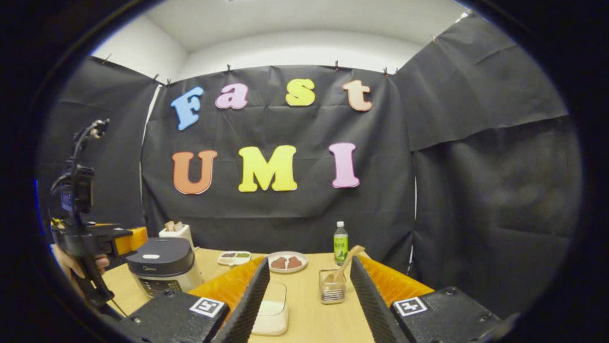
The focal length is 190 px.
Estimate the distance between the camera and the rice cooker at (163,266). Measure in centimetres. Roughly is fine. Leave out the unit.

28

Tell me if the small tray at (234,257) is nearer to the camera than 30cm. Yes or no?

No

From where this photo was taken, how far away is the chopstick holder at (332,286) in centimetres? Roughly is fine. Leave out the unit.

43

What's the range from the camera to the plate at (287,262) in centimetres? Roughly is fine. Leave out the unit.

73

